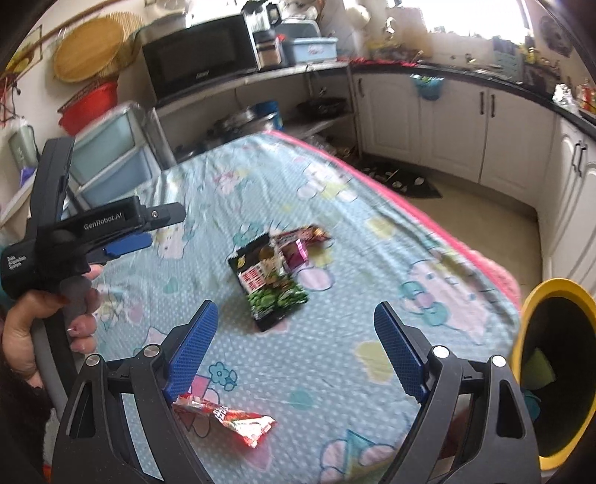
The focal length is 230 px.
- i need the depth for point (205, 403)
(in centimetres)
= 13.1
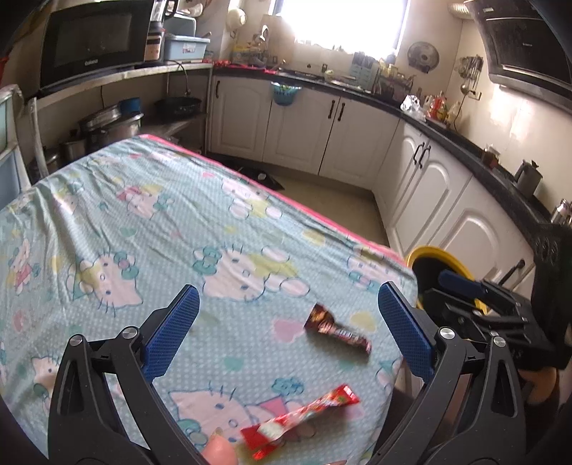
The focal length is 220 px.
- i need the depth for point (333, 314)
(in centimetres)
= 24.6
